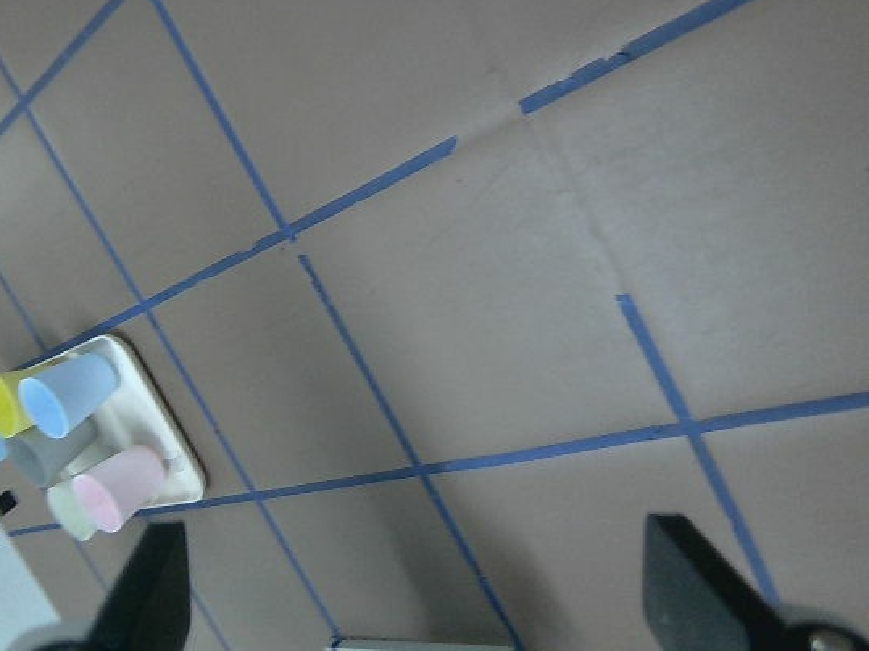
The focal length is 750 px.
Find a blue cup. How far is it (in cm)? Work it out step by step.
Location: (65, 392)
Edges: (50, 367), (89, 414)
Size in pixels = √((89 - 50)² + (414 - 367)²) = 61 px
Physical size ≈ 6.8 cm
Distance = focal length × physical size / size in pixels = 750 × 6.8 / 61 = 83.6 cm
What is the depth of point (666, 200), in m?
0.449
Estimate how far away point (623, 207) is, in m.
0.465
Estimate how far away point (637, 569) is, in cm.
56.8
